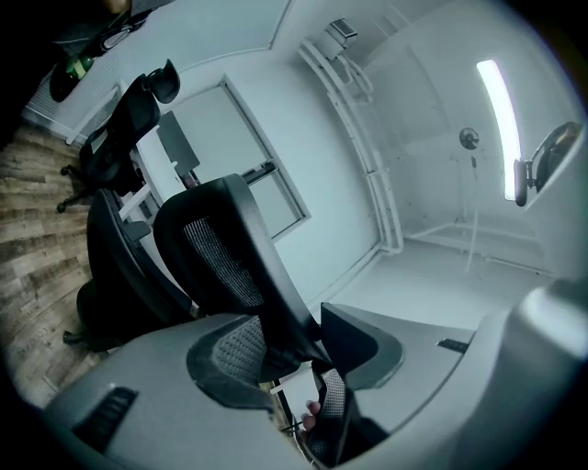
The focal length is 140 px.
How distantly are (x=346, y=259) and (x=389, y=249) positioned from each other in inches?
30.40

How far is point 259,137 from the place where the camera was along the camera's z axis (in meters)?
1.455

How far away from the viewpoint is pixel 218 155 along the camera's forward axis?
1325mm

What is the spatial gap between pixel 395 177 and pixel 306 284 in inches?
90.97

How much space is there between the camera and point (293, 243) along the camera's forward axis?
5.498ft

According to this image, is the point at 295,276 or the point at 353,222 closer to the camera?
the point at 295,276

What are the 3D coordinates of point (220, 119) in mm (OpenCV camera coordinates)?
(-883, -1377, 1239)

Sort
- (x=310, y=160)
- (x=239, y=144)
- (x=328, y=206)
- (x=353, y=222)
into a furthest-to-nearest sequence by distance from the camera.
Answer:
1. (x=353, y=222)
2. (x=328, y=206)
3. (x=310, y=160)
4. (x=239, y=144)

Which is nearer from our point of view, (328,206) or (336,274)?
(328,206)

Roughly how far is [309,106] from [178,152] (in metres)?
1.697

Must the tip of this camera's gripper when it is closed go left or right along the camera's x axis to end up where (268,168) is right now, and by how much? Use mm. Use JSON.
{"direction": "left", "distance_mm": 331}

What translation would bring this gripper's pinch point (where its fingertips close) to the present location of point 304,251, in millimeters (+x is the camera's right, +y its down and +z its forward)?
(117, 141, 1640)

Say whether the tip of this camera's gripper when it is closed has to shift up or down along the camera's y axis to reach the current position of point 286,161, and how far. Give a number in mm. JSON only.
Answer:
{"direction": "up", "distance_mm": 922}

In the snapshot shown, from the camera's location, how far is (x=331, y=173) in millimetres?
1740

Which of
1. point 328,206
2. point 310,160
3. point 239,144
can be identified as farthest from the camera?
point 328,206

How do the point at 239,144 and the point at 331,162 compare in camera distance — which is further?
the point at 331,162

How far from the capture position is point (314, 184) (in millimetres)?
1674

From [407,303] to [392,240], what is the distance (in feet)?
3.372

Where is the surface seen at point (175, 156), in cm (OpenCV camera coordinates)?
(-116.9, -78.4, 100.7)

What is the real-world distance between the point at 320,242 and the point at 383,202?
3.706 ft

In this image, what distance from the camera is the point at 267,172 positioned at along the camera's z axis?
1608 mm

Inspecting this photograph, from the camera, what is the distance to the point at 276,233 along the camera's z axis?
177.8 cm

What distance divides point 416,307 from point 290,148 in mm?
2542

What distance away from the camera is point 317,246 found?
1.814 metres

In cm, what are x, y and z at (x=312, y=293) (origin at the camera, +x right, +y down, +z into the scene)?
(26.1, 83.2, 190.9)

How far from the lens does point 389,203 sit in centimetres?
170.7

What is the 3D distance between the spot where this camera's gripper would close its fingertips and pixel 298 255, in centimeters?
162.7
